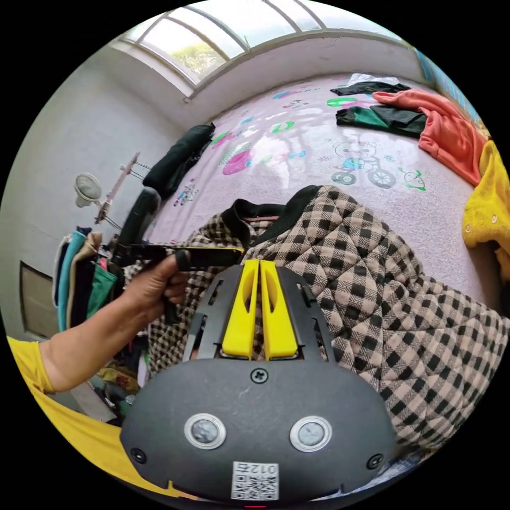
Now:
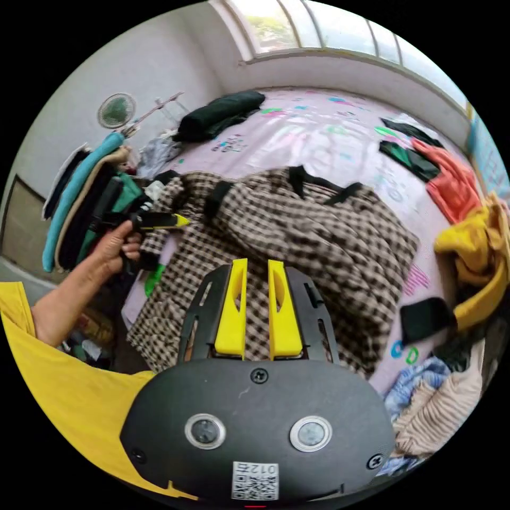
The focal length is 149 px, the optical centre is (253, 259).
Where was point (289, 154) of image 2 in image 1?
[236, 183]
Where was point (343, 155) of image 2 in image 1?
[298, 153]
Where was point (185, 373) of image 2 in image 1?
on the gripper
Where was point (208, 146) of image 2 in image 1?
[171, 202]
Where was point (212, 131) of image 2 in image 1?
[171, 184]
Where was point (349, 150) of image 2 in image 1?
[304, 143]
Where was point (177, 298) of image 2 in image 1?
hidden
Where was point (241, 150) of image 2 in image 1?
[194, 198]
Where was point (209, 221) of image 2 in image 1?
hidden
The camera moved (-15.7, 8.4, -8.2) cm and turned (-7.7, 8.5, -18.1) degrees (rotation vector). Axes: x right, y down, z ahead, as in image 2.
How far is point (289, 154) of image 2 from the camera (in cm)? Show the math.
Match in image 1: (236, 183)
Lens distortion: too large to triangulate
Depth by eye ≈ 45.8 cm
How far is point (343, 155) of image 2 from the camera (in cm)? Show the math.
Match in image 1: (298, 153)
Lens distortion: too large to triangulate
Depth by eye ≈ 39.9 cm
